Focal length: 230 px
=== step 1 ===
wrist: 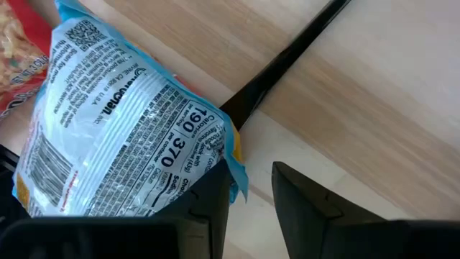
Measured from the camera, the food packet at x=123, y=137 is 87 mm away.
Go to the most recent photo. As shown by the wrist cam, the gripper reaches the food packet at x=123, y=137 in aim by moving up.
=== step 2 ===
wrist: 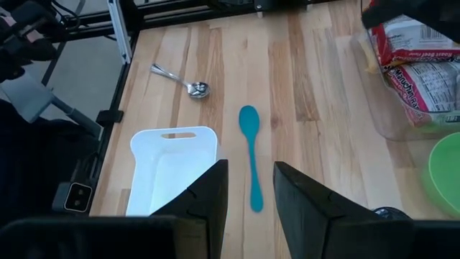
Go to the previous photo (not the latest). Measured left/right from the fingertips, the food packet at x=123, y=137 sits 51 mm to the left.
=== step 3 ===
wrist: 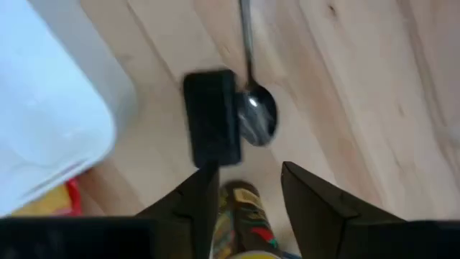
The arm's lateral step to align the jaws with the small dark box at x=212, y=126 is 21 mm to the left.
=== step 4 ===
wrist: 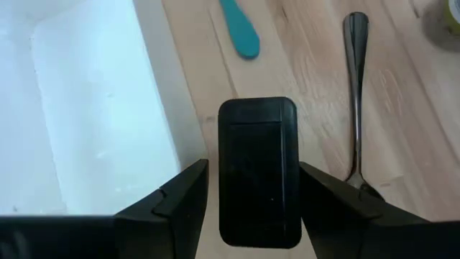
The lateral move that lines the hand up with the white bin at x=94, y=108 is 122 mm to the left.
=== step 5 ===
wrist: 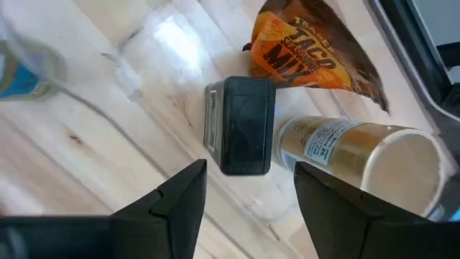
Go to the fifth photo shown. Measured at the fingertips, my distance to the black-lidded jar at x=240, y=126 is 31 mm.
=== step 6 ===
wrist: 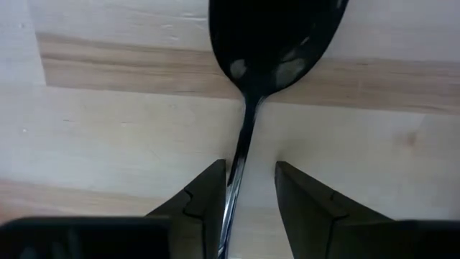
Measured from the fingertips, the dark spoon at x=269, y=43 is 56 mm away.
